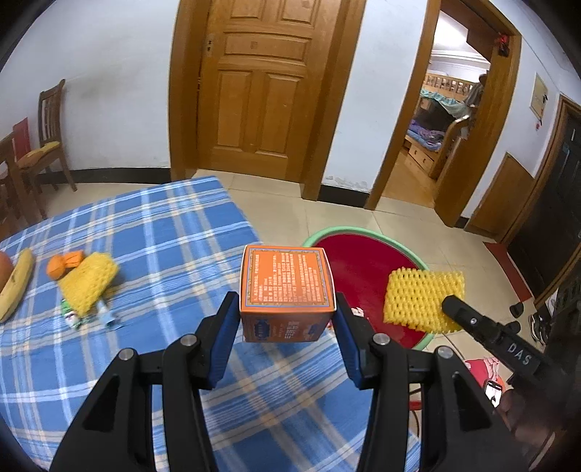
(1) Measure the width of the orange box from the image.
Solution: 5 centimeters
